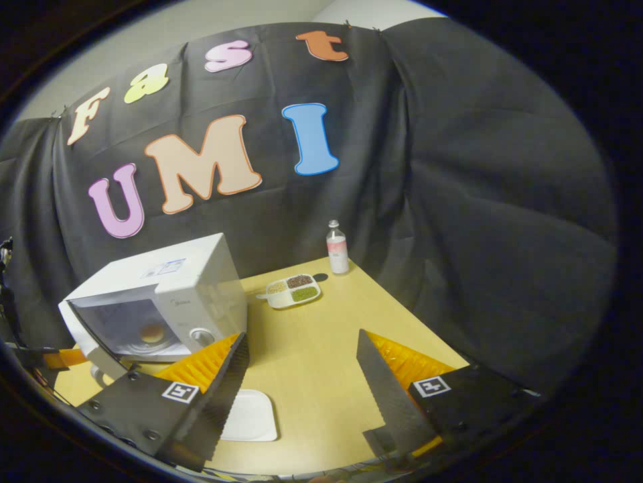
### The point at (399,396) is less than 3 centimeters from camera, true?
Nope

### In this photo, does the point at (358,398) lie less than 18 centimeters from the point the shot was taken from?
Nope

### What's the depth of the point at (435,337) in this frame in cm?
Around 35.6 centimeters.

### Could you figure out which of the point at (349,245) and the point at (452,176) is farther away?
Probably the point at (349,245).

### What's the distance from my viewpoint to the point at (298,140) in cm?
Around 65.0 centimeters.

